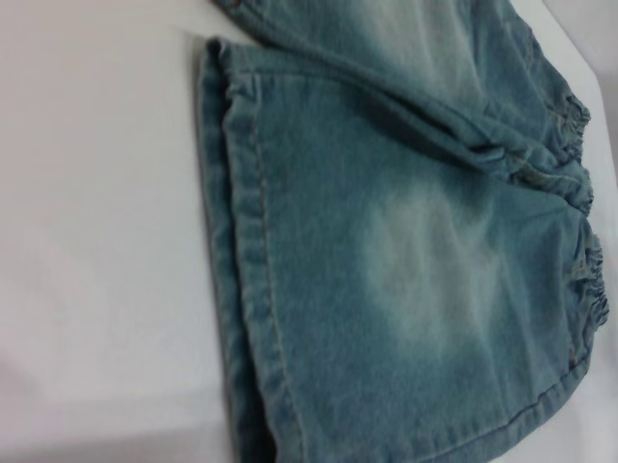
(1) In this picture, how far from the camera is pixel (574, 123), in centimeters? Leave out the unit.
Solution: 55.7
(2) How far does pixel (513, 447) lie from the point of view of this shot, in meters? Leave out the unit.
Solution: 0.351
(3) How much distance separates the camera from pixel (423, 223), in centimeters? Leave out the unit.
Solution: 31.8
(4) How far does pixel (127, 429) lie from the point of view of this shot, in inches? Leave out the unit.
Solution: 6.7
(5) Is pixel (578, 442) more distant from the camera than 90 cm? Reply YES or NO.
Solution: NO.
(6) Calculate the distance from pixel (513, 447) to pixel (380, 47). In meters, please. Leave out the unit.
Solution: 0.243
